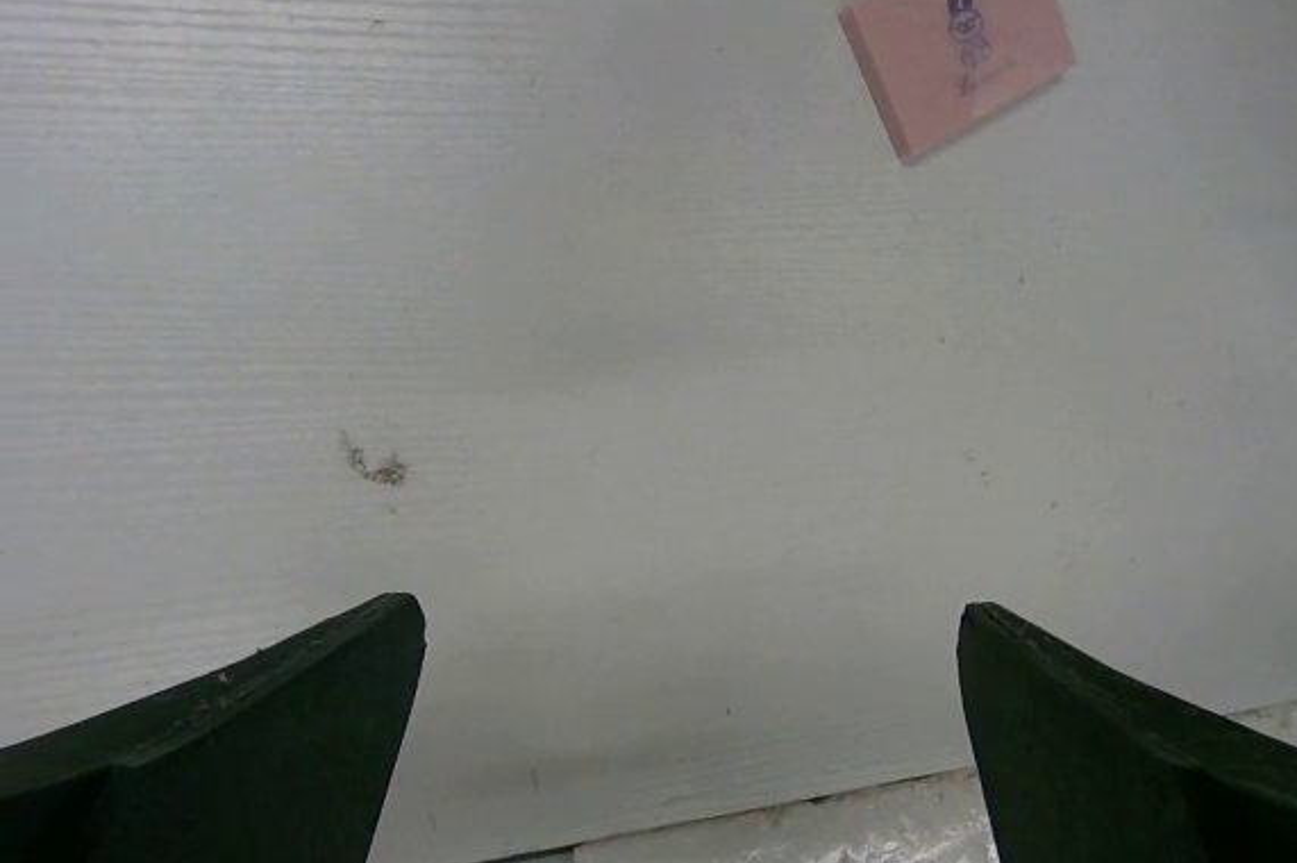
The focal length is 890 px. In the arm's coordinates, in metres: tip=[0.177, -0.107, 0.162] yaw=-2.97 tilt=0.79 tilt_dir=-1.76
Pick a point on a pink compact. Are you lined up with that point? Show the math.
Pink compact: pixel (950, 44)
Spot straight below the gripper: (547, 499)
Error right in the image ≈ 0.135 m
Error up in the image ≈ 0.151 m
Image right, in the arm's axes = (cos(yaw), sin(yaw)) = (cos(-2.97), sin(-2.97)) = (-0.985, -0.171)
Image up, in the arm's axes = (-sin(yaw), cos(yaw)) = (0.171, -0.985)
Move = error right × image right + error up × image up = 0.135 × (-0.985, -0.171) + 0.151 × (0.171, -0.985) = (-0.107, -0.172) m
Goal = tip + move = (0.177, -0.107) + (-0.107, -0.172) = (0.070, -0.279) m
Length of the move = √((-0.107)² + (-0.172)²) = 0.203 m
Lined up (within 0.02 m)? 0.203 ≥ 0.02, so no
